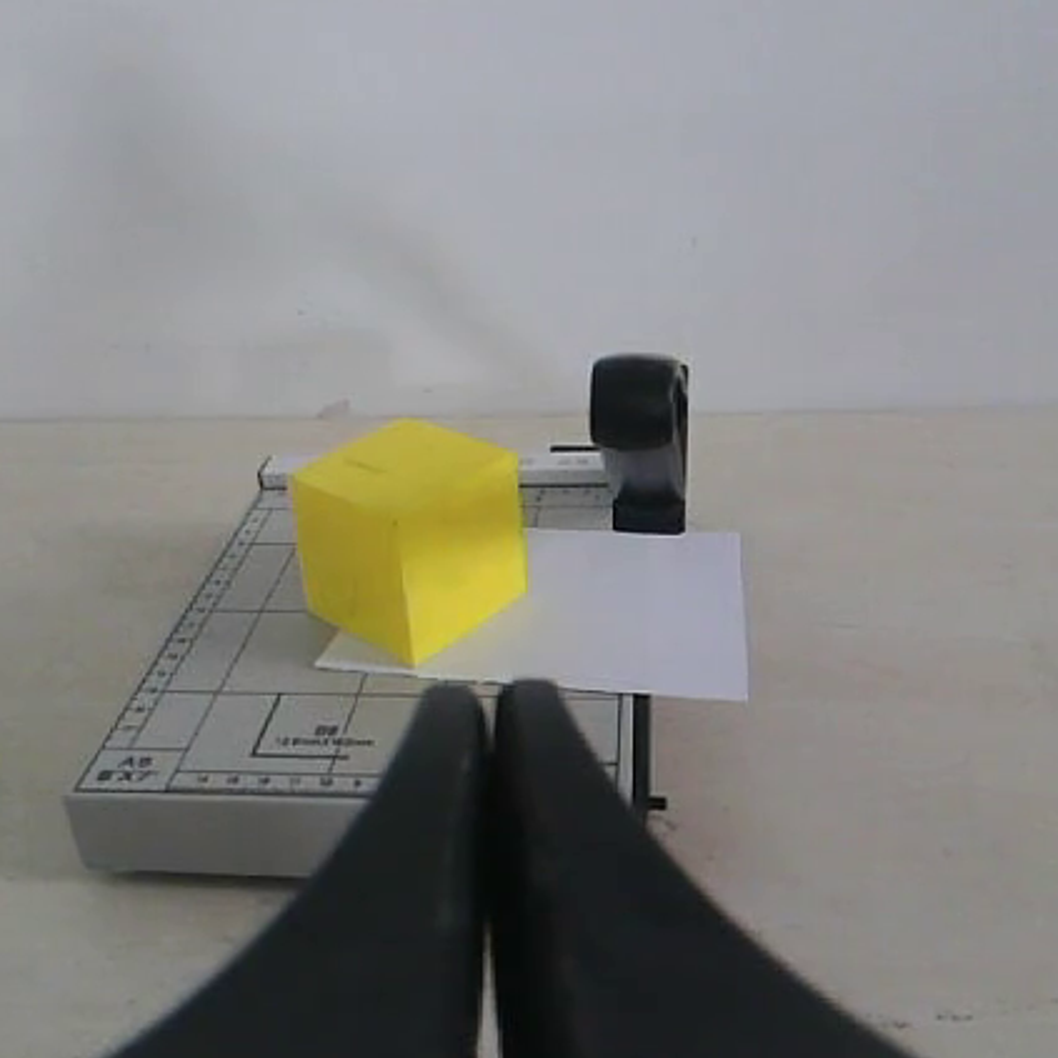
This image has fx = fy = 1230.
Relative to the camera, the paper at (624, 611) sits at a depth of 45.0 centimeters.
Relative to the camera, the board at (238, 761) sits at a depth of 39.4 centimeters.
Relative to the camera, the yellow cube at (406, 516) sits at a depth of 41.0 centimeters.
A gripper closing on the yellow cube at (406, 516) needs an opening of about 8.2 centimeters.
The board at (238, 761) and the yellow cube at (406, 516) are 9.4 centimeters apart.
